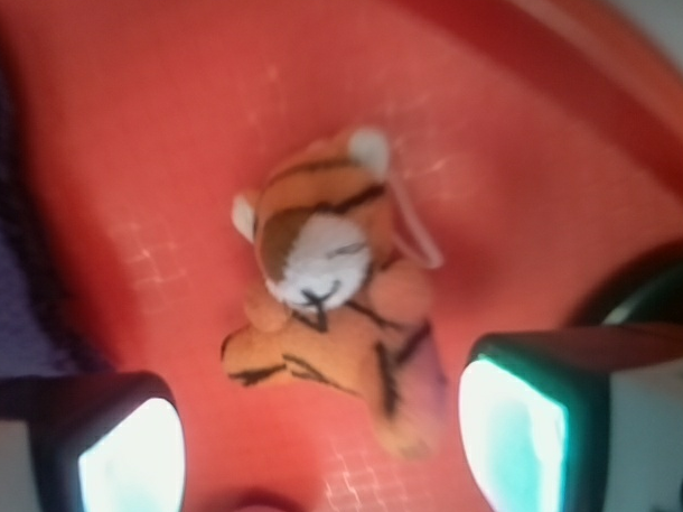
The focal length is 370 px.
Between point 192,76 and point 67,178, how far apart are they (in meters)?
0.043

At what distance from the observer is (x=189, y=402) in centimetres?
10.9

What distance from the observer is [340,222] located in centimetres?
6.4

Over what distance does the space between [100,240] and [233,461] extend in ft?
0.263

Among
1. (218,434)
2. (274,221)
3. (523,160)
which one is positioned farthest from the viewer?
(218,434)

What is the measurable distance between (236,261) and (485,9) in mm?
81

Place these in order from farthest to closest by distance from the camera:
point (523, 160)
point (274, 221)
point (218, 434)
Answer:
point (218, 434) > point (523, 160) > point (274, 221)

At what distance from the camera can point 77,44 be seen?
3.18 inches

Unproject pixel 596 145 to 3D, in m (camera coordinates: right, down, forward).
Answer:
(0.062, -0.027, 0.090)

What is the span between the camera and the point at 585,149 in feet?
0.295

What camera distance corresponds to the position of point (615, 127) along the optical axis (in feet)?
0.280

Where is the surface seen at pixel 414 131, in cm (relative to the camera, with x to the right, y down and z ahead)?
(1.7, -2.9, 8.8)

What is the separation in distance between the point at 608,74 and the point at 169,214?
0.349 feet

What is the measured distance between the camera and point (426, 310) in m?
0.067

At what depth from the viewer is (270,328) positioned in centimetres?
7.7

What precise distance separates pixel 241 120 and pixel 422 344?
0.065 meters

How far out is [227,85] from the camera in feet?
0.278

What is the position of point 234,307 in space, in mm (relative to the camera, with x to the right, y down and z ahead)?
(-29, 14, 100)

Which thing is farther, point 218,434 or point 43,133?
point 218,434

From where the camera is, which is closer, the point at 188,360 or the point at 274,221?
the point at 274,221

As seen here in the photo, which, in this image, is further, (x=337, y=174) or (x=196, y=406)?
(x=196, y=406)

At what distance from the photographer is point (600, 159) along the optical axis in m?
0.090

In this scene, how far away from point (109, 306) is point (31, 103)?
0.057 m
